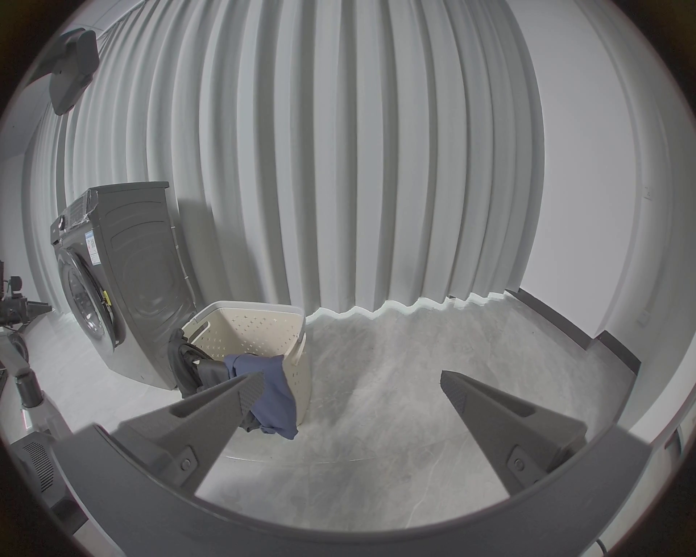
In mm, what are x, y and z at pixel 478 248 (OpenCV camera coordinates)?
(798, -182, 1014)

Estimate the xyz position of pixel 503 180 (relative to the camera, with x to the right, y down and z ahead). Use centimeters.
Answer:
(94.1, -59.2, 86.5)

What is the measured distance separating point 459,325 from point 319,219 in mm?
973

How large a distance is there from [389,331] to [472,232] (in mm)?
761

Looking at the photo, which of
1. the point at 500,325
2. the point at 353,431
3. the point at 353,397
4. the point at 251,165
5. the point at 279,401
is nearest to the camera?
the point at 279,401

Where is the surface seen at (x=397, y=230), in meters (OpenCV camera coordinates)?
(0.271, -0.259, 1.000)

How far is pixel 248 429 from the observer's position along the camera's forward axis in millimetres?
405

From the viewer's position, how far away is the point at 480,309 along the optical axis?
1.117 metres

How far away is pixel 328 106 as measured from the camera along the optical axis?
668 millimetres

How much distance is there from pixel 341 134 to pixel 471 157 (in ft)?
2.340

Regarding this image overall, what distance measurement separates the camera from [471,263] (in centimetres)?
106.1

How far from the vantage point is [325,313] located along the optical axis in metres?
1.133

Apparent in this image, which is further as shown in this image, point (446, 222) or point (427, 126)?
point (446, 222)

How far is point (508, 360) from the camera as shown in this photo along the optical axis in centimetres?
70.2

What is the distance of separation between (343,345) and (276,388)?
0.569 meters

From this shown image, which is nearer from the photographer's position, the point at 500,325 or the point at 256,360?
the point at 256,360

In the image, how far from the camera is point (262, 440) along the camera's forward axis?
45.8 centimetres

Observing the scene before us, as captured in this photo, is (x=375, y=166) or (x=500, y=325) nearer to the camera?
(x=375, y=166)

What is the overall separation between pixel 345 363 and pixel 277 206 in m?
0.809

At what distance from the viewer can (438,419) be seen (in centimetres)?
51.7

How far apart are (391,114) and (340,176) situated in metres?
0.407

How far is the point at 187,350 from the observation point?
372mm

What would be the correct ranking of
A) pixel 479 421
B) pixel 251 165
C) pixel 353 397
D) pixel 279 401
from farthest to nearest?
pixel 251 165
pixel 353 397
pixel 279 401
pixel 479 421
